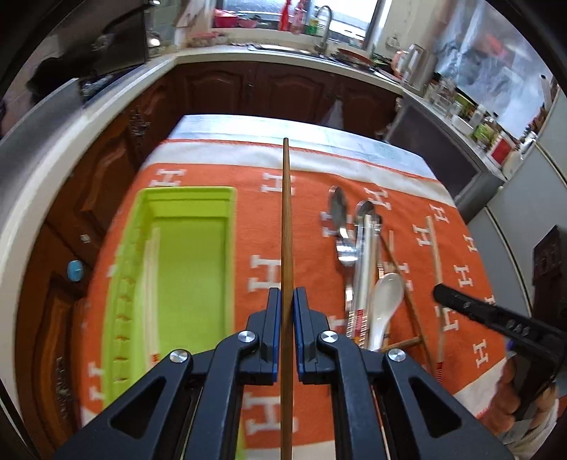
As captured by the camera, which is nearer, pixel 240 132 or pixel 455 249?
pixel 455 249

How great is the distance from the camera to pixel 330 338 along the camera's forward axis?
7.9 cm

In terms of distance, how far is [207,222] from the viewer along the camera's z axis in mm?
262

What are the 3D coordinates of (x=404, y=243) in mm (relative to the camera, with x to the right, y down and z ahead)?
(192, 7, 304)

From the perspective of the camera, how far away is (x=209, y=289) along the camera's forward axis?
0.217 meters

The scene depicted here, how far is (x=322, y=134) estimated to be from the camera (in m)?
0.458

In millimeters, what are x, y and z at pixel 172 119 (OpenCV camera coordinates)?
(-470, -515, 742)

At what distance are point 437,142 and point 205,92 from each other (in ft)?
3.333

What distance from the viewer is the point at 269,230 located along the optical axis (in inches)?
10.81

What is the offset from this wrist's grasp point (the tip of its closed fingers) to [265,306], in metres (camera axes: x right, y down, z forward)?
(-0.017, 0.035, 0.090)

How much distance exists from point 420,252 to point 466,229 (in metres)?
0.228

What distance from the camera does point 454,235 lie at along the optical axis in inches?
13.77

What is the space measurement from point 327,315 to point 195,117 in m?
0.499

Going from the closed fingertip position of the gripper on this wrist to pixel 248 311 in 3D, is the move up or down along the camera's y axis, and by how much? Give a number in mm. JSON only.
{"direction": "down", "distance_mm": 39}

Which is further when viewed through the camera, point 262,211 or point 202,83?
point 202,83

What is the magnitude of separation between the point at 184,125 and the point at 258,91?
0.565m

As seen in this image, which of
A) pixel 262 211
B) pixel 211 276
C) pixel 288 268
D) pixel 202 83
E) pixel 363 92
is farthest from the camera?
pixel 363 92

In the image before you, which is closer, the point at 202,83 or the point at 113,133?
the point at 113,133

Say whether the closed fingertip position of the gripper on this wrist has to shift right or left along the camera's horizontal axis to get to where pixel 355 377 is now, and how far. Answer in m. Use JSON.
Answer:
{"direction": "right", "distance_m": 0.024}

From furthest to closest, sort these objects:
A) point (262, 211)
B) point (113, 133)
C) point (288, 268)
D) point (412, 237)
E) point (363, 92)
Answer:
point (363, 92)
point (113, 133)
point (412, 237)
point (262, 211)
point (288, 268)

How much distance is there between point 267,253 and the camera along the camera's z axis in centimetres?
25.6

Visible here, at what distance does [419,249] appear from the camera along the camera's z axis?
305 millimetres

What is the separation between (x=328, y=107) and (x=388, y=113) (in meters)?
0.351

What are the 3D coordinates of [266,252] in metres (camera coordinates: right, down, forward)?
(-0.019, 0.015, 0.256)

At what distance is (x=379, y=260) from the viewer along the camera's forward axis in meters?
0.277

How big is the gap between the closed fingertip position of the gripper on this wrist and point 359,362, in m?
0.072

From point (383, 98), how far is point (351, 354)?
3.910ft
